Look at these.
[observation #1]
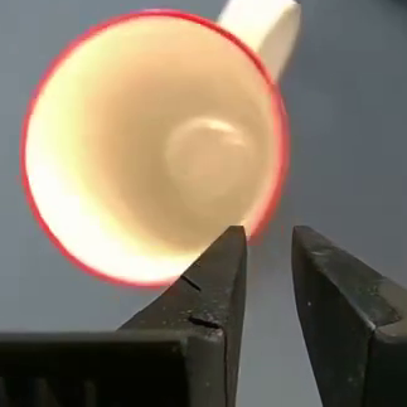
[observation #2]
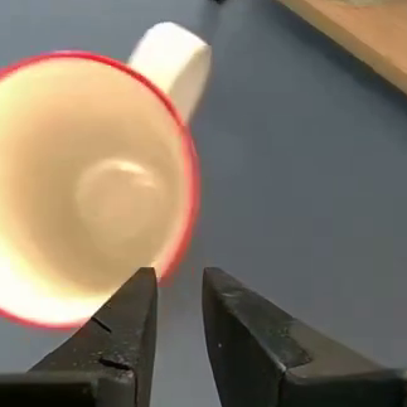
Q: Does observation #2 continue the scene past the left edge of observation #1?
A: No
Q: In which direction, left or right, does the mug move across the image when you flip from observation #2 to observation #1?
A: Right
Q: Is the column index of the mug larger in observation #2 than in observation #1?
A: No
